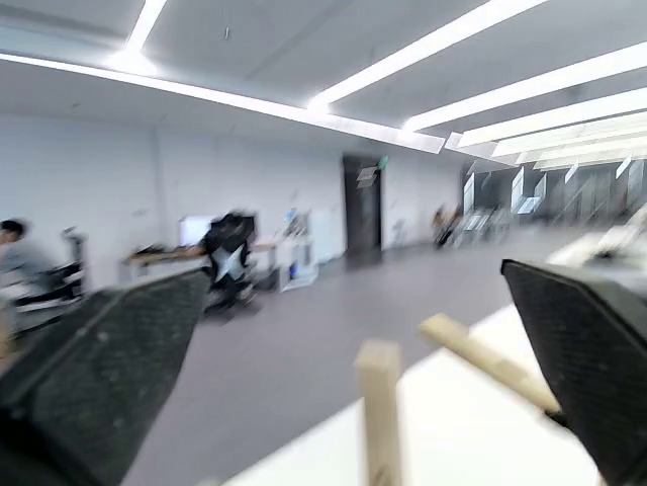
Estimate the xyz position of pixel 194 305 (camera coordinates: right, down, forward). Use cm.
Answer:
(-4.0, 1.3, 8.8)

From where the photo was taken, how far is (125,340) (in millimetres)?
60

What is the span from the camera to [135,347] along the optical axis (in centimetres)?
6.2

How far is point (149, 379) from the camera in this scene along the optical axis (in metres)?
0.066

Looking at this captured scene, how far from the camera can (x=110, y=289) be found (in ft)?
0.205

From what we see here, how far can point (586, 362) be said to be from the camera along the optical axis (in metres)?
0.064

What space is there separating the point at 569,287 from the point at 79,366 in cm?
9.9

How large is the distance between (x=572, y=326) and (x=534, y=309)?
0.044ft

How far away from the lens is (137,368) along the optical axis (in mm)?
63

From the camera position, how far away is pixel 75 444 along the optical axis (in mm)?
52

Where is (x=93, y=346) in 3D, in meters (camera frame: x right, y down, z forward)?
(-0.044, 0.016, 0.056)

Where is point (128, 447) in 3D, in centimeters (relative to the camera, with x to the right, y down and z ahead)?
(-4.1, 3.8, 6.1)

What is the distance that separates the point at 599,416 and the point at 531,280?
34 mm

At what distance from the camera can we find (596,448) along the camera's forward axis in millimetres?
61

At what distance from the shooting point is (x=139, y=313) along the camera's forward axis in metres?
0.063

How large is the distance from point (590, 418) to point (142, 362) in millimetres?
94

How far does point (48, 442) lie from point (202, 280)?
0.047m
